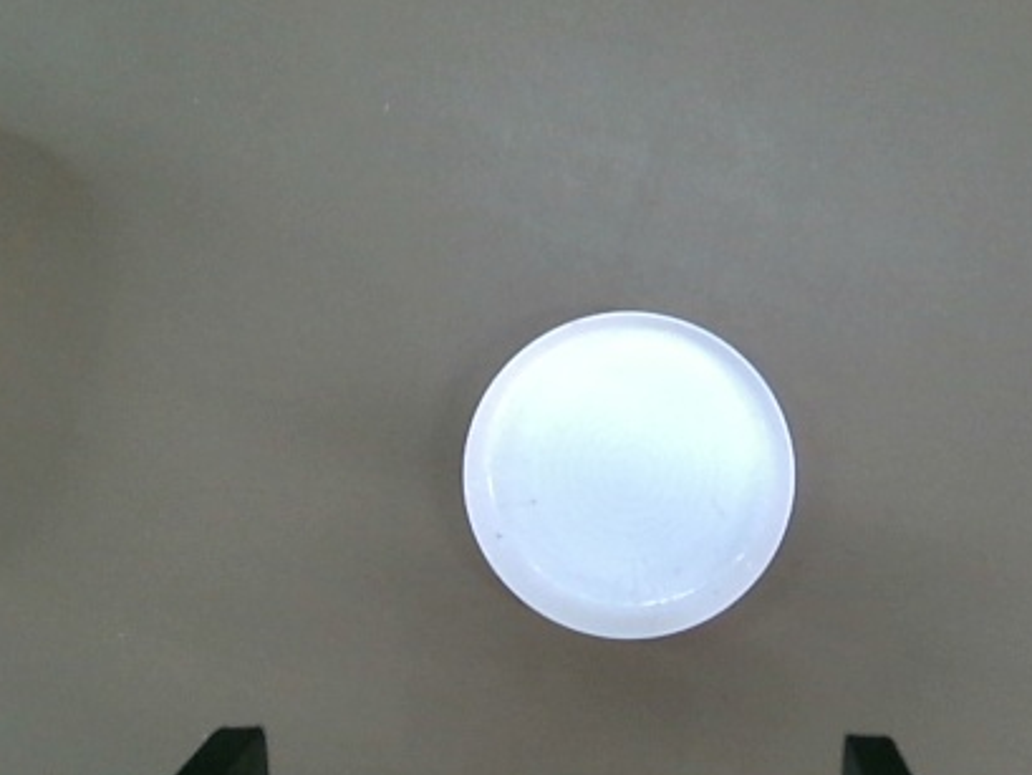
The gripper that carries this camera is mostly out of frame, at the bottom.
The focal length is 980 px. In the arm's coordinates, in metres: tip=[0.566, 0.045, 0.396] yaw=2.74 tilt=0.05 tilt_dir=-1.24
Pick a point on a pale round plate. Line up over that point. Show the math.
Pale round plate: at (632, 475)
Spot straight below the gripper: (627, 452)
Error right in the picture: about 0.002 m
Error up in the picture: about -0.013 m
Picture right, in the arm's axes = (cos(yaw), sin(yaw)) = (cos(2.74), sin(2.74)) = (-0.920, 0.391)
Picture up, in the arm's axes = (-sin(yaw), cos(yaw)) = (-0.391, -0.920)
Move = error right * picture right + error up * picture up = 0.002 * (-0.920, 0.391) + (-0.013) * (-0.391, -0.920) = (0.003, 0.013) m
New position = tip + move = (0.566, 0.045) + (0.003, 0.013) = (0.569, 0.058) m
Length of the move = sqrt(0.003^2 + 0.013^2) = 0.013 m
Already lined up (within 0.02 m)? 0.013 < 0.02, so yes
